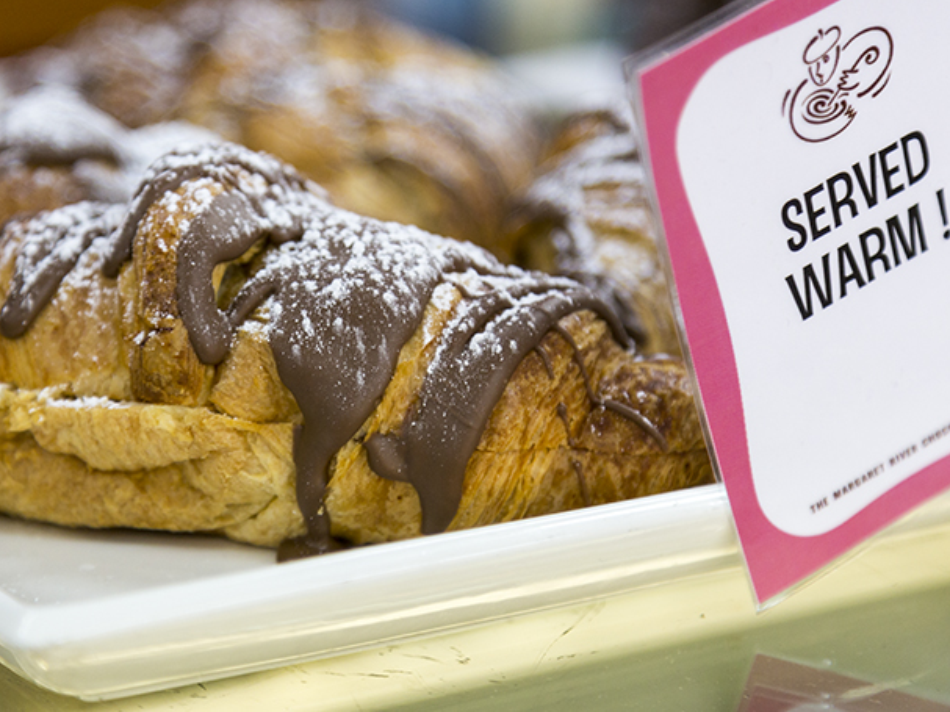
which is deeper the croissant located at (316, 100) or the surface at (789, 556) The croissant located at (316, 100) sits farther back.
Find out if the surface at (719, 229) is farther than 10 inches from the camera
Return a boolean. False
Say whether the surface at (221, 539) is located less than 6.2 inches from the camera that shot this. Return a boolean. False
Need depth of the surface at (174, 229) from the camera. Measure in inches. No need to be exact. 9 inches from the camera.
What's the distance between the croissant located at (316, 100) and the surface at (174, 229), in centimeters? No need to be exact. Close to 14 centimeters.
